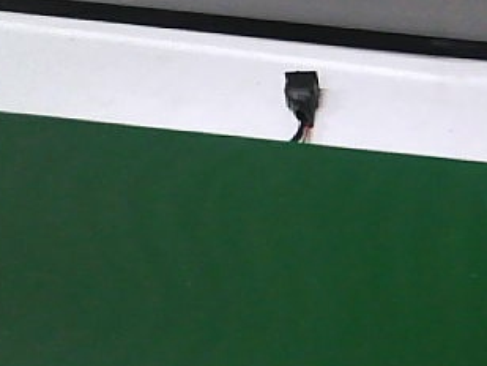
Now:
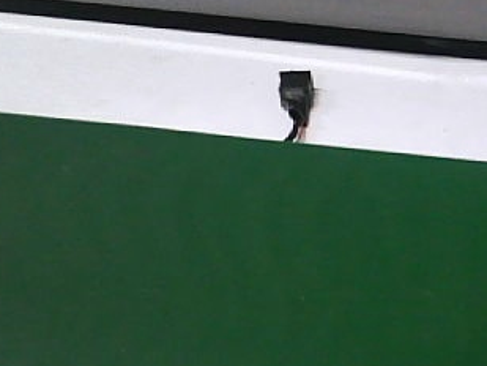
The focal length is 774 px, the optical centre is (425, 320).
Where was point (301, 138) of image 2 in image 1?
[307, 138]
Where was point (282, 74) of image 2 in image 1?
[288, 75]
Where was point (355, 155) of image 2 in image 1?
[360, 155]
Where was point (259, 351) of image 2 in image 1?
[263, 351]
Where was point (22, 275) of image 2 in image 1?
[28, 274]
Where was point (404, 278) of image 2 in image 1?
[409, 279]
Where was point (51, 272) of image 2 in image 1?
[56, 271]
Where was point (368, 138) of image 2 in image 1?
[373, 138]
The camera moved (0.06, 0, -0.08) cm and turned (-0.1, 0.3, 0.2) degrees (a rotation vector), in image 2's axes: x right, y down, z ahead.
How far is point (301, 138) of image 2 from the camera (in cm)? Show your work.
Match in image 1: (307, 138)
Lens distortion: small
With the camera's turn undone = (307, 138) rotated by (0.1, -0.3, -0.2) degrees = (302, 137)
Disparity in x = 302 - 301 = 1 px, too small to triangulate
Depth: about 48.7 cm
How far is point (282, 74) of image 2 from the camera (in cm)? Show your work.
Match in image 1: (288, 75)
Lens distortion: small
With the camera's turn undone = (288, 75) rotated by (0.1, -0.3, -0.2) degrees = (283, 74)
Disparity in x = 283 - 282 = 1 px, too small to triangulate
Depth: about 50.0 cm
